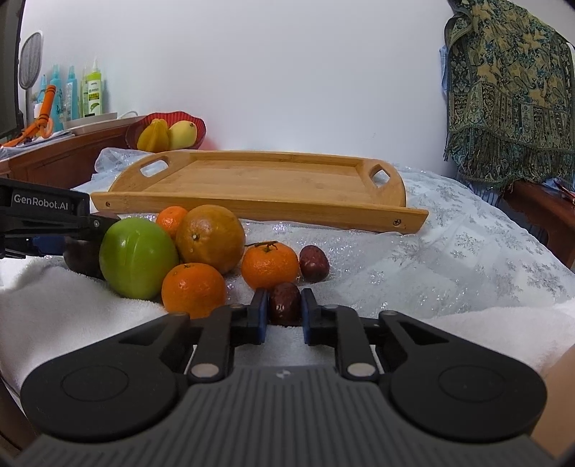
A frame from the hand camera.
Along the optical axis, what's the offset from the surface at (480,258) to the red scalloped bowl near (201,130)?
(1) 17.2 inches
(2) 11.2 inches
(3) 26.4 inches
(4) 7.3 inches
1
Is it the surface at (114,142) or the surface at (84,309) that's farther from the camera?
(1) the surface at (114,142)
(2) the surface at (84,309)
1
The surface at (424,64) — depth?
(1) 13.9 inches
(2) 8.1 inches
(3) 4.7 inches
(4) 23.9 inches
4
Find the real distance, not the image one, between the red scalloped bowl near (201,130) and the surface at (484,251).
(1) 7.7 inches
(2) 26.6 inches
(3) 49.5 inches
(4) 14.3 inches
2
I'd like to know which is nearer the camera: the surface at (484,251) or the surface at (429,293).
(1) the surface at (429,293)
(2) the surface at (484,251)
1
